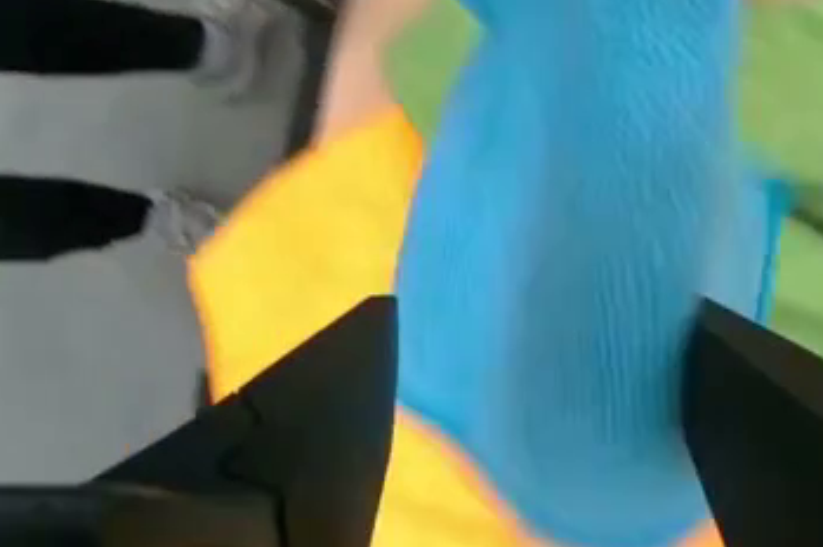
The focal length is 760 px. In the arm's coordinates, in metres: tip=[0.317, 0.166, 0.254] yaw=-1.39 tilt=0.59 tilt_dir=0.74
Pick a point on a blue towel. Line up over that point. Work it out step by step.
Blue towel: at (583, 168)
Where the gripper would land: (545, 322)
Gap right in the image ~ 0.007 m
Gap up in the image ~ 0.020 m
Image right, in the arm's axes = (cos(yaw), sin(yaw)) = (cos(-1.39), sin(-1.39)) = (0.180, -0.984)
Image up, in the arm's axes = (-sin(yaw), cos(yaw)) = (0.984, 0.180)
Move = gap right * image right + gap up * image up = 0.007 * (0.180, -0.984) + 0.020 * (0.984, 0.180) = (0.021, -0.003) m
New position = tip + move = (0.317, 0.166) + (0.021, -0.003) = (0.338, 0.163) m
Distance to move = sqrt(0.021**2 + (-0.003)**2) = 0.021 m
Already lined up (within 0.02 m)? 0.021 >= 0.02, so no
